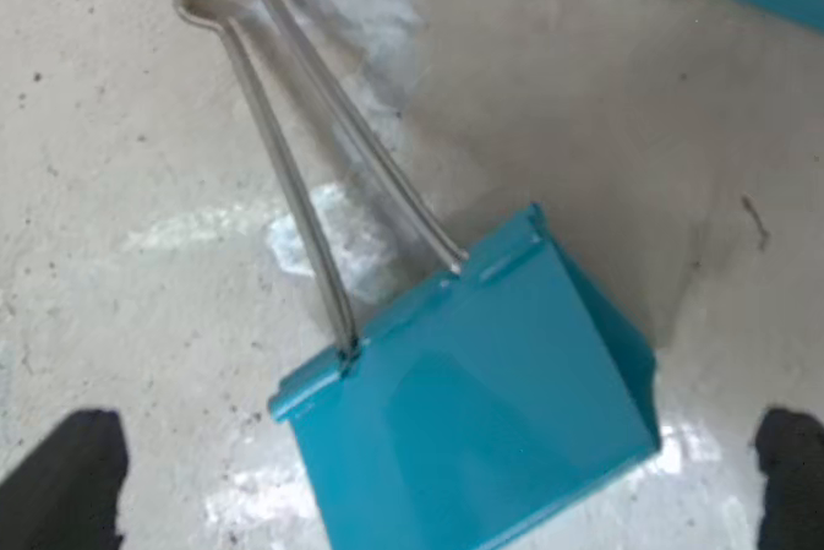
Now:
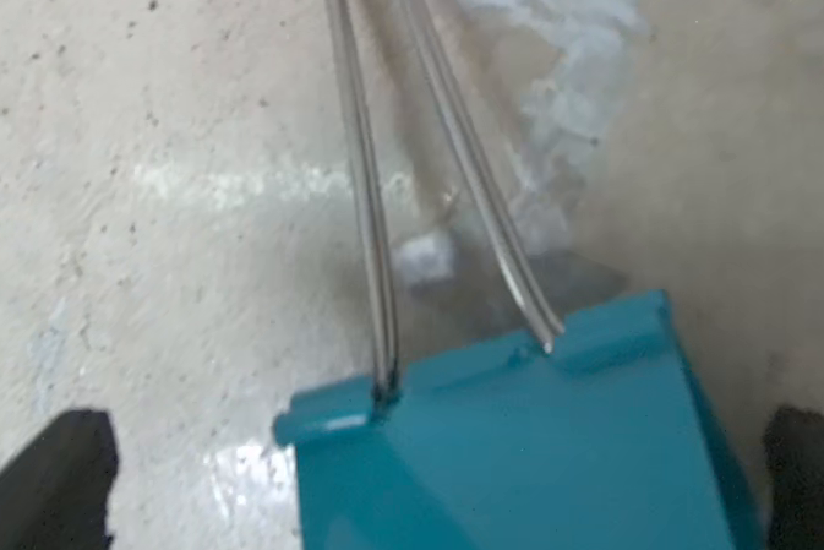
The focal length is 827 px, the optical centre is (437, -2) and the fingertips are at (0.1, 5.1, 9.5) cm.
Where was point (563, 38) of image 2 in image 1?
[363, 40]
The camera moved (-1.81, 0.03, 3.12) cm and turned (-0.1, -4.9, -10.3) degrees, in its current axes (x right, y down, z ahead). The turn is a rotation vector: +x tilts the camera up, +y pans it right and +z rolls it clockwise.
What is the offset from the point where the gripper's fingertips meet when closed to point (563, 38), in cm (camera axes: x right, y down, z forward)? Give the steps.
In image 1: (363, 40)
Lens distortion: small
Corrected for the turn = (363, 40) rotated by (0.1, 4.9, 10.3) degrees = (427, 31)
Parallax in x = 427 - 563 = -136 px
Pixels from centre = 427 - 437 = -10 px
Depth = (focal length * move right - pixels from centre * move ahead) / parallax = (827 * (-1.81) - (-10) * 3.12) / (-136) = (-1496.87 - (-31.2)) / (-136) = -1465.67 / (-136) = 10.8 cm
Right of the camera = (x - centre x) * depth / focal length = (563 - 437) * 10.8 / 827 = 1.6 cm
Down from the camera = (y - centre y) * depth / focal length = (38 - (-2)) * 10.8 / 827 = 0.5 cm
Offset = (right, down, depth) - fingertips = (1.6, 0.5, 10.8) - (0.1, 5.1, 9.5) = (1.5, -4.6, 1.3) cm
Would closing now pinch that exact spot? no
